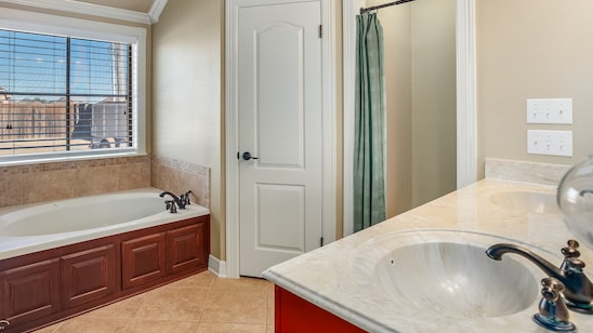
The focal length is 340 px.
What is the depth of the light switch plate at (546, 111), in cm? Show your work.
Opposite edges: (526, 111), (572, 111)
Real span ≈ 21.3 cm
Span in the image = 572 − 526 = 46 px
Depth = focal length × real span / span in the image = 340 × 21.3 / 46 = 157.4 cm
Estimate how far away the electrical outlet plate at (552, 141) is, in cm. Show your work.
Opposite edges: (526, 142), (572, 144)
Real span ≈ 21.2 cm
Span in the image = √((572 − 526)² + (144 − 142)²) = 46 px
Depth = focal length × real span / span in the image = 340 × 21.2 / 46 = 156.7 cm
